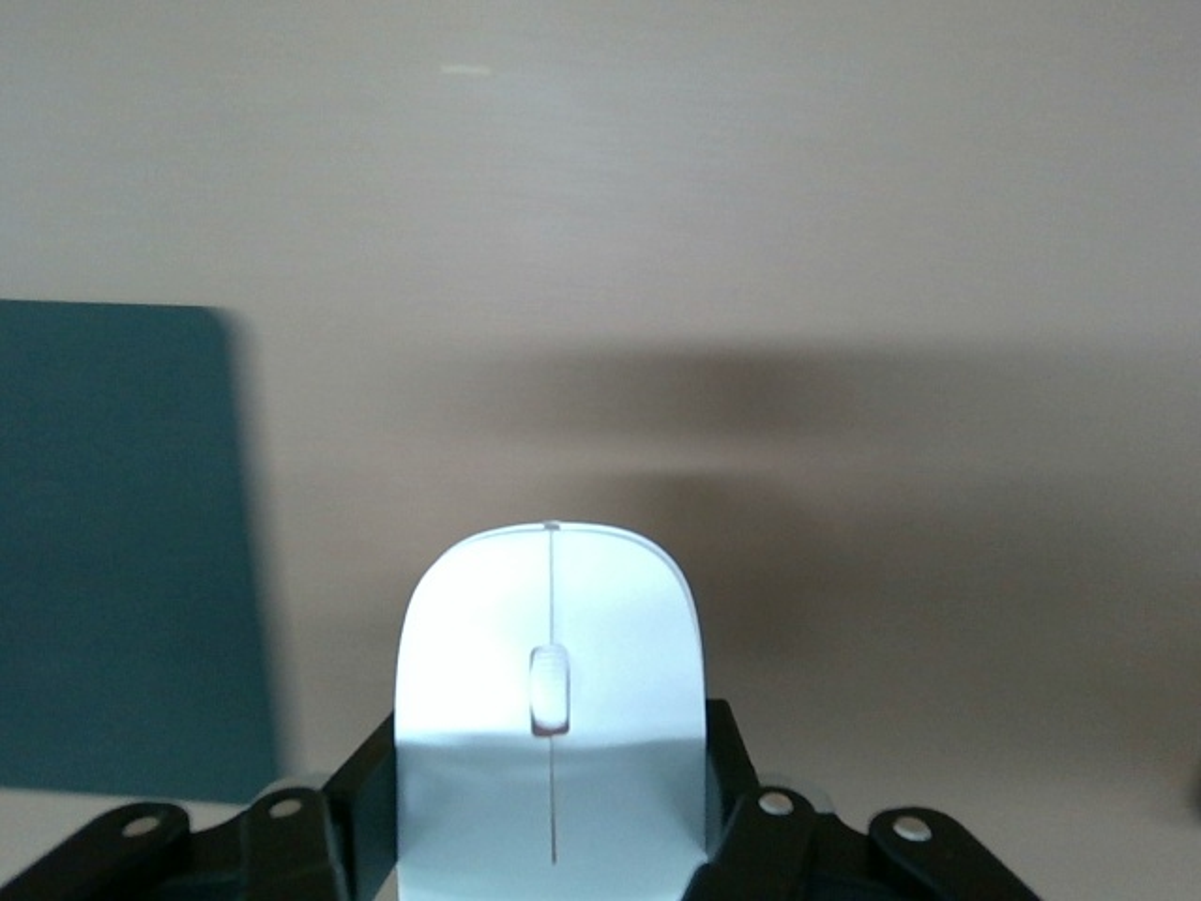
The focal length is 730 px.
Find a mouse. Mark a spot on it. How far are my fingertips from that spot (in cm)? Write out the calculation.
Where the fingertips would meet: at (560, 733), depth ≈ 16.4 cm
Mouse: at (552, 661), depth ≈ 13.4 cm
Forward = object depth - fingertip depth = 13.4 - 16.4 = -3.0 cm
Right of the fingertips ≈ 0.0 cm
Down from the fingertips ≈ -2.5 cm
Distance = √(forward² + right² + down²) = √((-3.0)² + 0.0² + (-2.5)²) = 3.9 cm
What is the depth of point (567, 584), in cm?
13.5
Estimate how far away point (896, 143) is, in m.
0.221
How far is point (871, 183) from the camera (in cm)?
22.5
